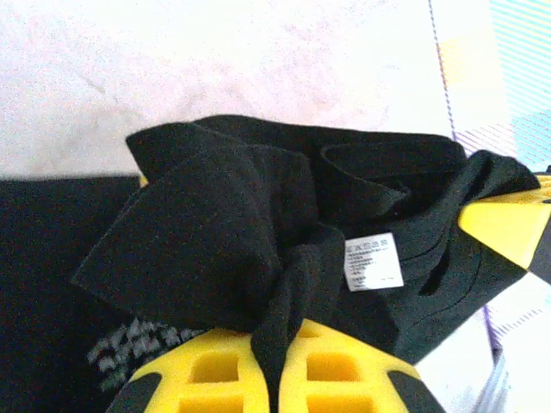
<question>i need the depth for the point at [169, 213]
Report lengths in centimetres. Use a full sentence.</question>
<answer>Seen from the camera, the point at [169, 213] lies at a depth of 7.7 centimetres.</answer>
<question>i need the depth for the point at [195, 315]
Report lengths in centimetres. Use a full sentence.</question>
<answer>Seen from the camera, the point at [195, 315] lies at a depth of 7.7 centimetres.</answer>
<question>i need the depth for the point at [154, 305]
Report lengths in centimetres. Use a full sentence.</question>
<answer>Seen from the camera, the point at [154, 305] lies at a depth of 7.4 centimetres.</answer>
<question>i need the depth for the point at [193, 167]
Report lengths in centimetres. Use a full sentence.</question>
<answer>Seen from the camera, the point at [193, 167] lies at a depth of 7.9 centimetres.</answer>
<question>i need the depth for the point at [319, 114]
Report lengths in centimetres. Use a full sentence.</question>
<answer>Seen from the camera, the point at [319, 114] lies at a depth of 31.6 centimetres.</answer>
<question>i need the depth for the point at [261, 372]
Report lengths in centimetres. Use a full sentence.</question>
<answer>Seen from the camera, the point at [261, 372] lies at a depth of 6.3 centimetres.</answer>
